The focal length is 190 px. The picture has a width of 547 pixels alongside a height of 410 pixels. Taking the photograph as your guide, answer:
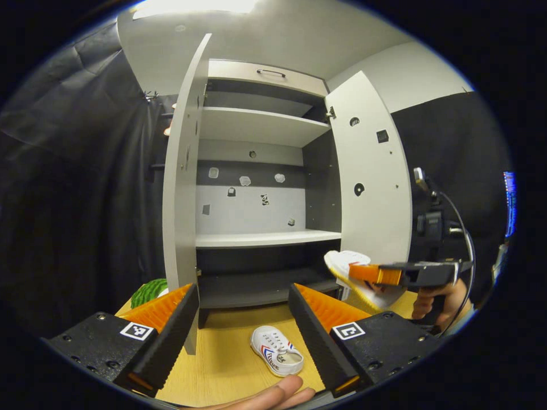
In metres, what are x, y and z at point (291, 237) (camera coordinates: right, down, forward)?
(0.055, 0.108, 0.531)

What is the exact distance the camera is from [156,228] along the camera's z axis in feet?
2.632

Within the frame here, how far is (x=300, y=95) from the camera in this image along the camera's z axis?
24.38 inches

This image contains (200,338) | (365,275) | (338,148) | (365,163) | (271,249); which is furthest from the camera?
(271,249)

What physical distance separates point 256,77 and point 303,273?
882 millimetres

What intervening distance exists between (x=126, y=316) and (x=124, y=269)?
86.3 cm

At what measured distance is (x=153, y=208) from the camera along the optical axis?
2.622 feet

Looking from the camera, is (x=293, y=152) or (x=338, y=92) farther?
(x=293, y=152)

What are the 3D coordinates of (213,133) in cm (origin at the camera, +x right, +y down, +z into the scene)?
(-23.2, -33.3, 65.8)

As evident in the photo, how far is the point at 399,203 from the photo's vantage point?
36.2cm

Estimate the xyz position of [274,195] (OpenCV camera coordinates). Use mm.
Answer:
(5, -50, 813)

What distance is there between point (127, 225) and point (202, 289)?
589 millimetres

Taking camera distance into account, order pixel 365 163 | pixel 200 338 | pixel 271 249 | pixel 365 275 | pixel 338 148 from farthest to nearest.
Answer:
1. pixel 271 249
2. pixel 338 148
3. pixel 365 163
4. pixel 200 338
5. pixel 365 275

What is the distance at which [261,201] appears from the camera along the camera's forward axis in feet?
2.595

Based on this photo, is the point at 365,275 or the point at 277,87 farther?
the point at 277,87

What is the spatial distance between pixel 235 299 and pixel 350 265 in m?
0.330

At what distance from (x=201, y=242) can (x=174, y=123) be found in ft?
1.050

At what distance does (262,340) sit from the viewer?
32.4cm

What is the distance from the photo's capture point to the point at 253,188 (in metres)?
0.781

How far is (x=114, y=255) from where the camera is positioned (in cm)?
55.0

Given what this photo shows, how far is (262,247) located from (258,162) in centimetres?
42.3

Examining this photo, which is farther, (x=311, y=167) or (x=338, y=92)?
(x=311, y=167)

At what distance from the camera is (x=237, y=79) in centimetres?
49.6
